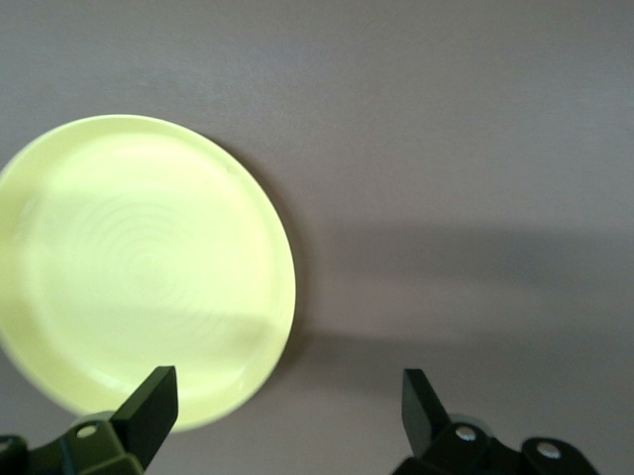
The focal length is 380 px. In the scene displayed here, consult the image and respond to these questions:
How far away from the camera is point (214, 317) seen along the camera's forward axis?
22.9 cm

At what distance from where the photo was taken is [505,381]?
0.23m

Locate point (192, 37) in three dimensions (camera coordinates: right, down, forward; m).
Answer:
(-0.068, -0.109, 0.204)

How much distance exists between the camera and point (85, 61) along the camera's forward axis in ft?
0.69

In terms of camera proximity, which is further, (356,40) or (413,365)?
(413,365)

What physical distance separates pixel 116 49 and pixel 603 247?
0.29 metres

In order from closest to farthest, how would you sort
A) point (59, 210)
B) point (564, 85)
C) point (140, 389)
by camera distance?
point (140, 389)
point (564, 85)
point (59, 210)

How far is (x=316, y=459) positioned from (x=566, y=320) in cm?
17.4

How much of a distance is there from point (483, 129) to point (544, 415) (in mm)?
173

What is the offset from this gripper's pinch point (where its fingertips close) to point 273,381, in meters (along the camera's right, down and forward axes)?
(-0.017, 0.028, 0.073)

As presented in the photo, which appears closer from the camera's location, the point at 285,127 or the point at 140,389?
the point at 140,389

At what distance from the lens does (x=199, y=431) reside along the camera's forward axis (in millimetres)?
247

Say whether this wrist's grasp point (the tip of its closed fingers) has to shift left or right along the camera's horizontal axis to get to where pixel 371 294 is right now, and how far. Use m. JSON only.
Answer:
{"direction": "right", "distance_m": 0.041}

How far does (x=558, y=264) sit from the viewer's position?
0.21m

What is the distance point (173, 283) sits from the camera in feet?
0.74

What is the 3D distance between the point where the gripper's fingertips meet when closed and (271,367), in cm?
6.1

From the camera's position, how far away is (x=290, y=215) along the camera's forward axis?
217 millimetres

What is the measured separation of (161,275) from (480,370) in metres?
0.20

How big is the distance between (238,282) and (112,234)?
8.0 cm

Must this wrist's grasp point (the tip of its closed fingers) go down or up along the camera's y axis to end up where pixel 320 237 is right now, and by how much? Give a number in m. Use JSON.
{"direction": "up", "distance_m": 0.060}

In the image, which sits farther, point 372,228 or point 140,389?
point 372,228

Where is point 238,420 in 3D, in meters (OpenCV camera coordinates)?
(-0.052, 0.116, 0.243)

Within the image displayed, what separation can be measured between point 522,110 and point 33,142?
274 mm

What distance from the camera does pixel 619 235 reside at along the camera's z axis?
0.21 m

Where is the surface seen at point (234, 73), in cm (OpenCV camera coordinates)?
(-4.6, -8.9, 20.6)

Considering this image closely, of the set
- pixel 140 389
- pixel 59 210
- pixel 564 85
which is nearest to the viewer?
pixel 140 389

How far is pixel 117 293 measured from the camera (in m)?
0.23
